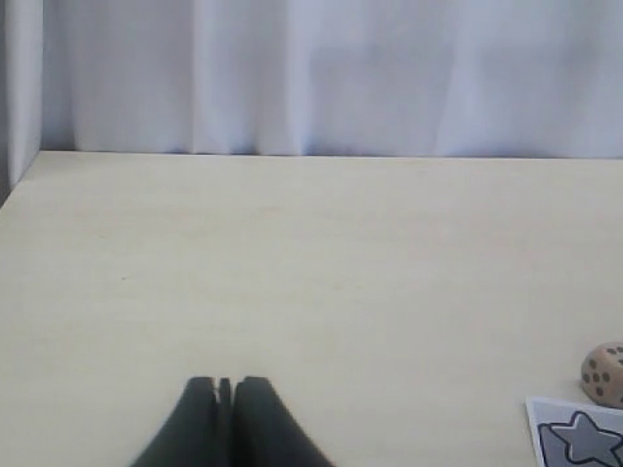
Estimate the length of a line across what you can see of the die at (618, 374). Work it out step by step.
True size ≈ 3.7 cm
Endpoints: (618, 342), (618, 407)
Size in the image = 407 - 342 = 65 px
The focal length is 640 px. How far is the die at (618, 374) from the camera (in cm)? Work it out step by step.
Depth = focal length × true size / size in the image = 640 × 3.7 / 65 = 36.4 cm
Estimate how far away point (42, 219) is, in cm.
58.1
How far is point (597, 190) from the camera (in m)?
0.610
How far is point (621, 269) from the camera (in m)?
0.498
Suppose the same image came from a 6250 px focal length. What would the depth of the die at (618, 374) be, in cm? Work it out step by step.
Depth = focal length × true size / size in the image = 6250 × 3.7 / 65 = 355.8 cm
